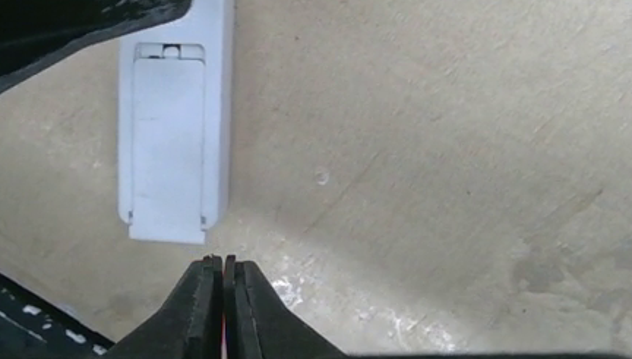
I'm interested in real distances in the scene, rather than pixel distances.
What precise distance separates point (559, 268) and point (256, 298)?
148mm

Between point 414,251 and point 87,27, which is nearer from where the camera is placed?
point 87,27

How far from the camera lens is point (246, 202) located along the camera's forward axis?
0.749 ft

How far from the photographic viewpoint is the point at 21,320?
23.8 cm

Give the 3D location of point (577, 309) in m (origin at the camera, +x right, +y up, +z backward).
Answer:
(0.087, -0.044, -0.228)

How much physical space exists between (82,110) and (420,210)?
0.415 feet

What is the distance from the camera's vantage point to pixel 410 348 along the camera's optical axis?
0.234m

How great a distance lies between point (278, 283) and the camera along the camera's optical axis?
0.763 feet

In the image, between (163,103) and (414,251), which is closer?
(163,103)

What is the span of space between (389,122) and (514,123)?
0.040 m

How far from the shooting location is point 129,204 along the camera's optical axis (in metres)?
0.209

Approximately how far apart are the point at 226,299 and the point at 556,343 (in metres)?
0.156

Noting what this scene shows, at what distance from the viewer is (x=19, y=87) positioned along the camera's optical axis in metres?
0.225

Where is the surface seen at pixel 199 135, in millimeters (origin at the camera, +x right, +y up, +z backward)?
(-38, 14, -204)

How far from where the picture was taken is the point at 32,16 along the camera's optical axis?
11.0 cm

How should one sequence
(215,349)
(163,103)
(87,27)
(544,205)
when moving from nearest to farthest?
(215,349)
(87,27)
(163,103)
(544,205)

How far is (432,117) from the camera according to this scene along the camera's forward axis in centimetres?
22.0

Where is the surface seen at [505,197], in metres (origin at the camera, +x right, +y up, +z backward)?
(0.063, -0.006, -0.223)

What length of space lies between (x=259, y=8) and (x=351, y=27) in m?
0.032

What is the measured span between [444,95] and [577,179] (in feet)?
0.168

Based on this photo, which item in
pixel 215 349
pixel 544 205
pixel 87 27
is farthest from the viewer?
pixel 544 205

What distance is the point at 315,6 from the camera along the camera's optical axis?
8.48 inches
